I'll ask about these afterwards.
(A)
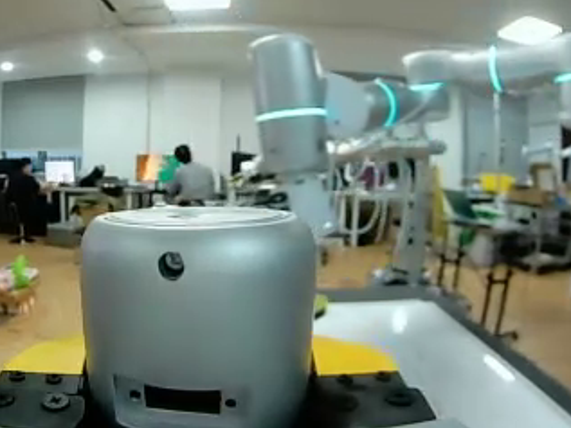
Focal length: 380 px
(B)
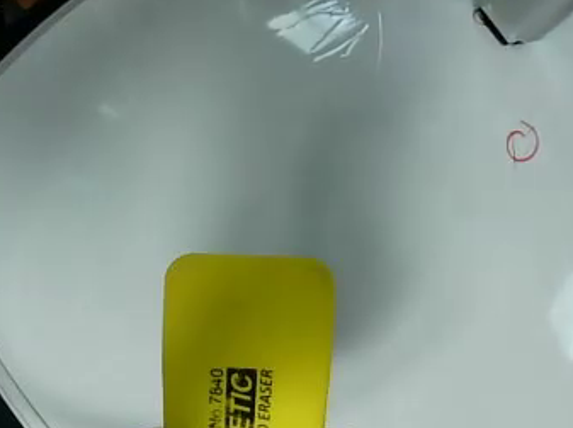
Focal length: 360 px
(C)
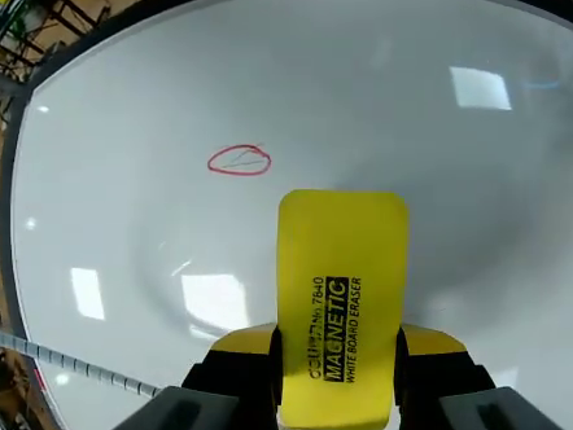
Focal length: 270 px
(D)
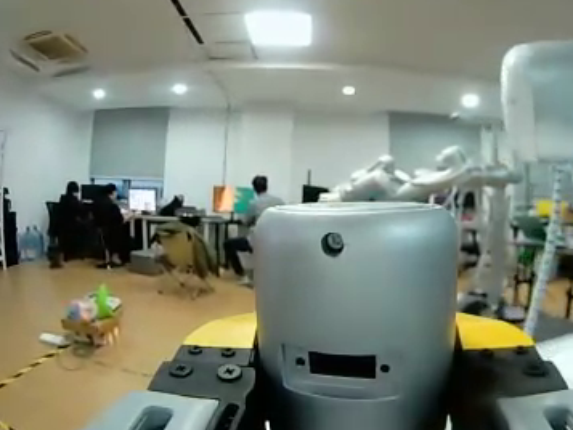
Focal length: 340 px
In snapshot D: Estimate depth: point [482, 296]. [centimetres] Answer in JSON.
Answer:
{"estimate_cm": 198}
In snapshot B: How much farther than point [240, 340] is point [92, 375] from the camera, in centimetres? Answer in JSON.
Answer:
{"estimate_cm": 7}
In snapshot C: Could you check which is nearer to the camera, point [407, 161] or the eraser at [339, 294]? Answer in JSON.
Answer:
{"estimate": "eraser at [339, 294]"}
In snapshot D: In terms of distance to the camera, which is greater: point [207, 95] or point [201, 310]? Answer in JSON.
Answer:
{"estimate": "point [207, 95]"}
